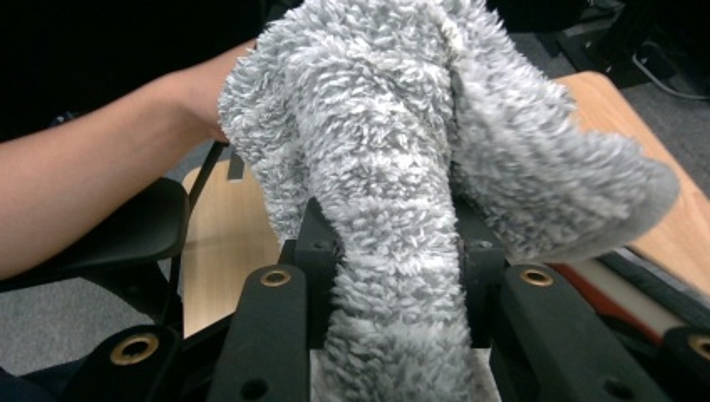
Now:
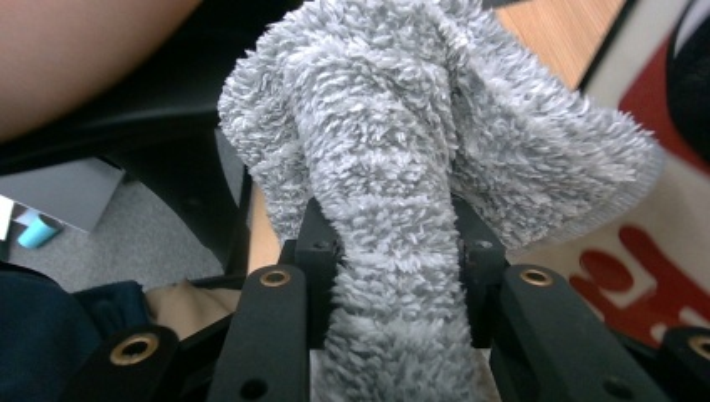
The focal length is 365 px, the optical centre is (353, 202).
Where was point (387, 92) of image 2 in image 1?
moved
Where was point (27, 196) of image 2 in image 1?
out of view
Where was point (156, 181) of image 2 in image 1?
[100, 279]
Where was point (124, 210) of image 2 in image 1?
hidden
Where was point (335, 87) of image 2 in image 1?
moved
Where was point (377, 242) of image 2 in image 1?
moved
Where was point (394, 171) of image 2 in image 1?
moved
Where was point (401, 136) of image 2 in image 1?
moved
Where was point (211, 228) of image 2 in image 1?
[146, 302]
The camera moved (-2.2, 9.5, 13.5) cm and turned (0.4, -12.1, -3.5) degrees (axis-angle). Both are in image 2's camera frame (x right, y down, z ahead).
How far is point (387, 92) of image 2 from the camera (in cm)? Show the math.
Same point in image 1: it moved, so can't triangulate
Depth by eye ≈ 8.7 cm
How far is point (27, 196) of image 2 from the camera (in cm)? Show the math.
Same point in image 1: out of view, so can't triangulate
Depth by eye ≈ 107.8 cm
